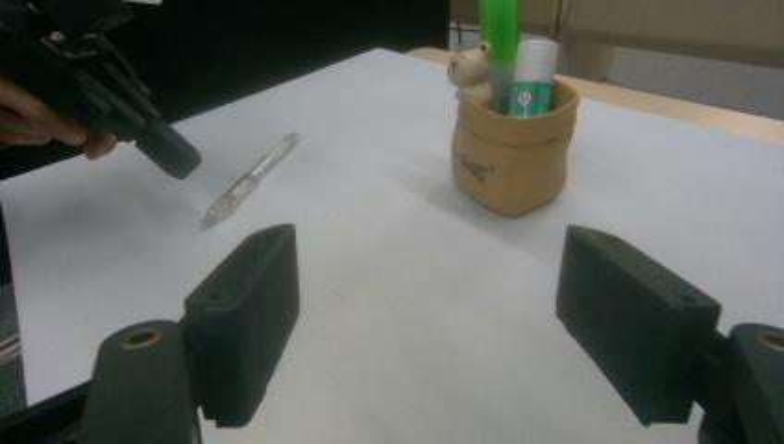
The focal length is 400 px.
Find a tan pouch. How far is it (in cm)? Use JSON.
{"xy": [507, 148], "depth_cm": 25.1}
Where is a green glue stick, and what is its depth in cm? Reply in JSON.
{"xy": [500, 32], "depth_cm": 26.3}
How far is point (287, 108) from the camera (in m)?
0.472
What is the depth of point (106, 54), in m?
0.276
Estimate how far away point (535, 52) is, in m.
0.255
